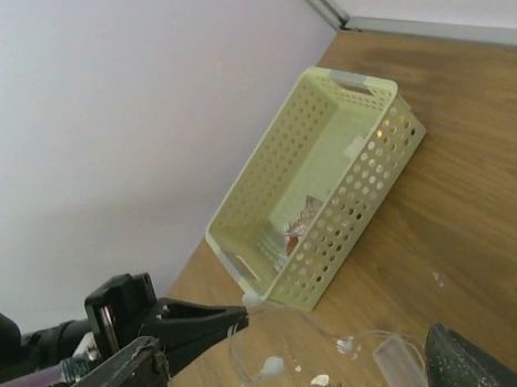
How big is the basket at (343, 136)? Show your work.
Real span ≈ 29.6 cm
Edges: (244, 290), (380, 78)
Span in the image = √((380 - 244)² + (290 - 78)²) = 252 px
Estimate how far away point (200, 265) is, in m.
0.795
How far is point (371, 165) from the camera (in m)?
0.498
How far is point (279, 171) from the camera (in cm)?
67.1
